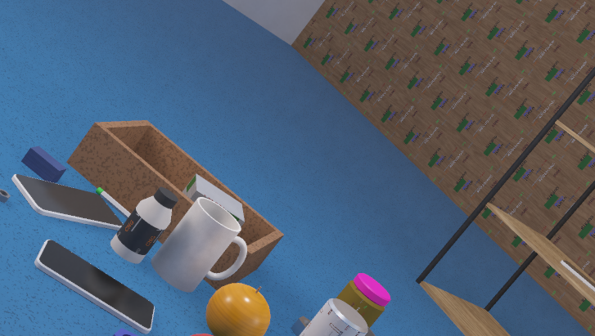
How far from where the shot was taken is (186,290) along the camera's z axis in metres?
1.24

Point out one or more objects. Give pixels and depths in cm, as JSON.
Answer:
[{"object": "block", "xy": [43, 164], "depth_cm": 124.5}, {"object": "pencil", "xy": [113, 202], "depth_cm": 132.6}, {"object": "phone", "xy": [66, 203], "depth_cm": 121.0}, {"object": "mug", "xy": [199, 246], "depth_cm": 121.7}]

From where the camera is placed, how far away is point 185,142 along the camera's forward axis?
1.89 meters

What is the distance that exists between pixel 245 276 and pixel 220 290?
0.27m

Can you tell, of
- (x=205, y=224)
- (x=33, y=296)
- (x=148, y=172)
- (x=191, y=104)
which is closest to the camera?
(x=33, y=296)

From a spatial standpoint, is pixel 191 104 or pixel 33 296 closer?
pixel 33 296

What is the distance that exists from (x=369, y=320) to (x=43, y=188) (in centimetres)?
52.9

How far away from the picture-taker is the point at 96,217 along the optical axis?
4.046ft

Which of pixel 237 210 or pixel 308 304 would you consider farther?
pixel 308 304

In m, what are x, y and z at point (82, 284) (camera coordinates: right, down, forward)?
(-0.245, 0.132, 1.047)

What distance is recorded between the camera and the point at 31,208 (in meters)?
1.15

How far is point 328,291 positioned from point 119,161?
1.682 ft

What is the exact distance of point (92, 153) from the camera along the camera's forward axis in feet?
4.42

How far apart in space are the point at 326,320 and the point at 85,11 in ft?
4.60

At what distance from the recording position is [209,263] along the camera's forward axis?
1236mm

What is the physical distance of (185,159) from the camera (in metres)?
1.51

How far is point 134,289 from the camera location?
114.4 centimetres

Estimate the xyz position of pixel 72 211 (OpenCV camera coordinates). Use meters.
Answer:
(-0.293, 0.057, 1.200)
